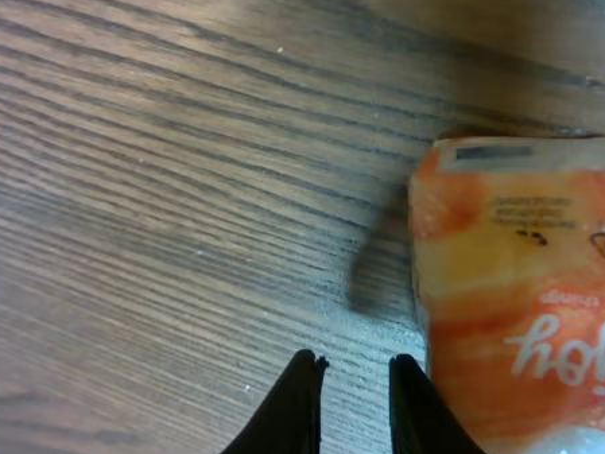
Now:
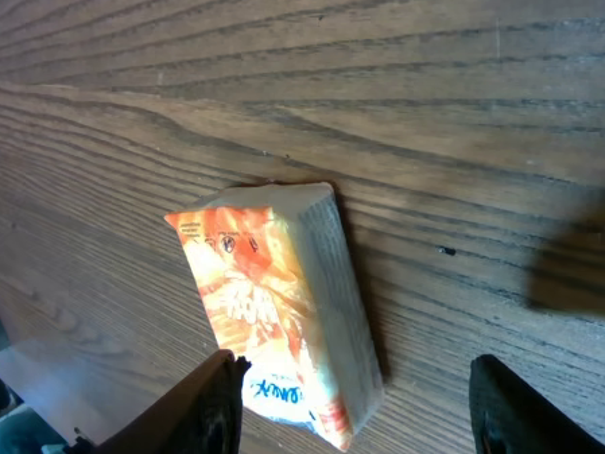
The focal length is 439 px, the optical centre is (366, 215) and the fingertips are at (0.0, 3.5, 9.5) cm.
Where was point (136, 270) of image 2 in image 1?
[116, 267]
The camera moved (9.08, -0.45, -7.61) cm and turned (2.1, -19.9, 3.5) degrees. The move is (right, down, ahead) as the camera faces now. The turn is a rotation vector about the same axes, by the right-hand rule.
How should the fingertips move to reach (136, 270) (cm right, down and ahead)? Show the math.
Same point in image 1: (116, 267)
Lens distortion: small
With the camera's turn undone = (116, 267) rotated by (-2.1, 19.9, -3.5) degrees = (293, 286)
Disparity in x = 293 - 136 = 157 px
Pixels from centre = 293 - 366 = -73 px
Depth = (focal length * move right - pixels from centre * move ahead) / disparity = (439 * 9.08 - (-73) * (-7.61)) / 157 = (3986.12 - 555.53) / 157 = 3430.59 / 157 = 21.9 cm
Right of the camera = (x - centre x) * depth / focal length = (136 - 366) * 21.9 / 439 = -11.5 cm
Down from the camera = (y - centre y) * depth / focal length = (270 - 215) * 21.9 / 439 = 2.7 cm
Offset = (right, down, depth) - fingertips = (-11.5, 2.7, 21.9) - (0.0, 3.5, 9.5) = (-11.5, -0.8, 12.4) cm
If I closed now, would that point be between the fingertips? no
